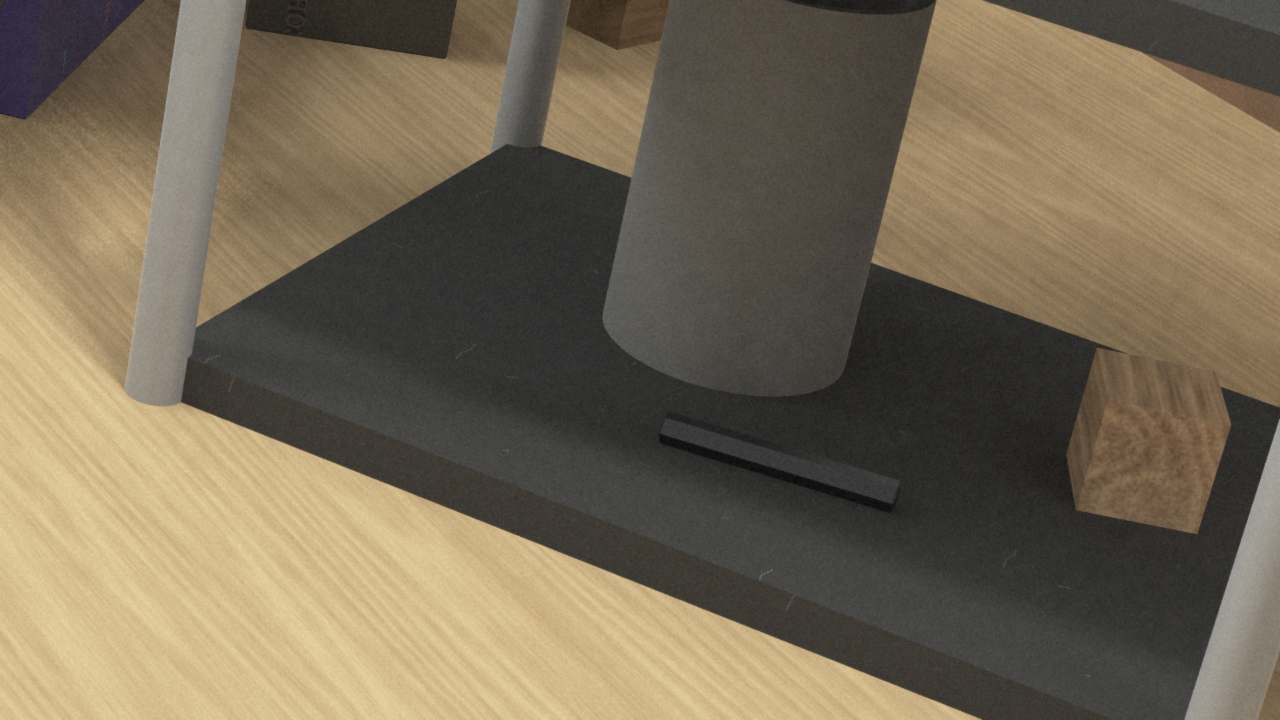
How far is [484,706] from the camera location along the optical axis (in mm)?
729

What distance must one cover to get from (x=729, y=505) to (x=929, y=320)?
0.515 ft

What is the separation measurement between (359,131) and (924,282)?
0.193 metres

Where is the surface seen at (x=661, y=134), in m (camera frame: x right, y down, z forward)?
(0.006, -0.061, 0.864)

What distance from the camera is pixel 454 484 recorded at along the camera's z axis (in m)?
0.808

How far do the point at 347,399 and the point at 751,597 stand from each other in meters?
0.122

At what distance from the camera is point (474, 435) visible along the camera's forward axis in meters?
0.822

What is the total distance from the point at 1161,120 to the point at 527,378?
16.62 inches

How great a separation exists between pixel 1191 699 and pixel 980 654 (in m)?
0.055

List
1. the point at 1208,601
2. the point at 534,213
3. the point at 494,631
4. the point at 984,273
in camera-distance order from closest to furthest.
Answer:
the point at 494,631, the point at 1208,601, the point at 534,213, the point at 984,273

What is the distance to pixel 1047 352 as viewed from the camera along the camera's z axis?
0.946 metres

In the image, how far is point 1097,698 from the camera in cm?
76.2

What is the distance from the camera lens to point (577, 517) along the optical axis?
79.7 cm

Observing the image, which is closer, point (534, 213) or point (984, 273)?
point (534, 213)

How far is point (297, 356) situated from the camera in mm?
843

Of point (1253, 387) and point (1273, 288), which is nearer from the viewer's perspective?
point (1253, 387)

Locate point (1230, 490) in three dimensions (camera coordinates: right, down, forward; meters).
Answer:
(0.164, 0.036, 0.883)

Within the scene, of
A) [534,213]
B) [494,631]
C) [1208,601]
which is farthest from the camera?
[534,213]

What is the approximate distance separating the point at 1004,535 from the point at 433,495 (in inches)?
5.89

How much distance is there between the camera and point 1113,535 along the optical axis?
84.3cm

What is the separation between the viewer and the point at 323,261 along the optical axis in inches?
35.48

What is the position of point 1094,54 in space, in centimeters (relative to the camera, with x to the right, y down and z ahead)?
(18.0, -12.1, 125.8)

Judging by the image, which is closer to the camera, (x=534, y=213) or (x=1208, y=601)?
(x=1208, y=601)
